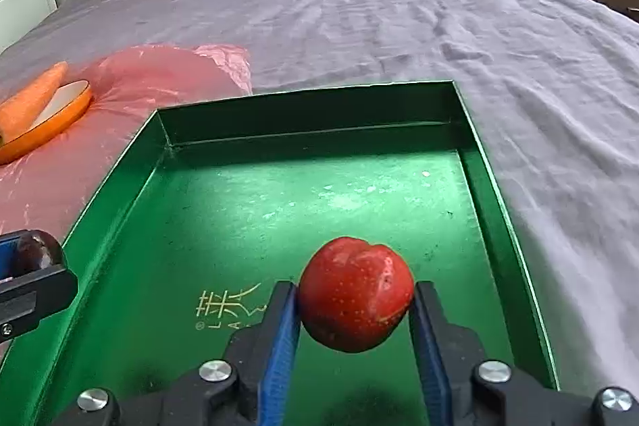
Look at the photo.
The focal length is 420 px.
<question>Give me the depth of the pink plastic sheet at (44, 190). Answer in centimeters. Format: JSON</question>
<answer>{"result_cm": 26.8}</answer>
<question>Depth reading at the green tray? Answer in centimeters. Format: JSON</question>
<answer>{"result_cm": 24.8}</answer>
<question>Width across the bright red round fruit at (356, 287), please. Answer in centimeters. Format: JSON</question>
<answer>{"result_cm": 3.0}</answer>
